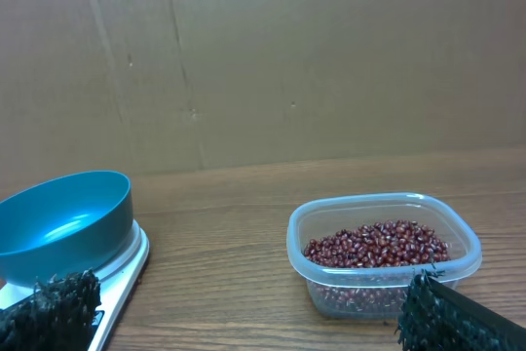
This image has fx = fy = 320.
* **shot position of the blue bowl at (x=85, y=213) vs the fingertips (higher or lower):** Higher.
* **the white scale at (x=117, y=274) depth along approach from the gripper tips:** 201 mm.
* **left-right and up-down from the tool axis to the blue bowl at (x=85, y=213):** 233 mm left and 155 mm down.
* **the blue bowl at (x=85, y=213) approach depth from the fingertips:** 295 mm.
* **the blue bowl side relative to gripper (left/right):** Left.
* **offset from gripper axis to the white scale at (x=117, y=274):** 155 mm left and 177 mm down.
